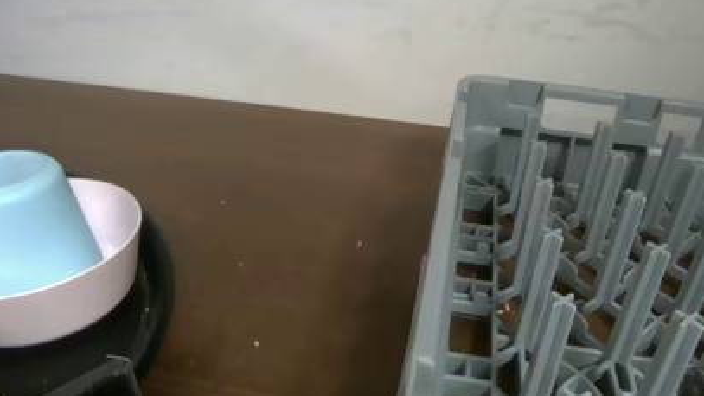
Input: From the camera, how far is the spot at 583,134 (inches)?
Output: 19.9 in
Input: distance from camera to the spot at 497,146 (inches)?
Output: 18.3 in
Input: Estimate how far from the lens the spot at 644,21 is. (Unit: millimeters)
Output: 513 mm
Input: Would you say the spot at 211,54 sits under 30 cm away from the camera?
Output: no
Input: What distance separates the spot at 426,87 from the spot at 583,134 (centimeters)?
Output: 17.3 cm
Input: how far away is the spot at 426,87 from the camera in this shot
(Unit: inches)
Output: 23.4 in
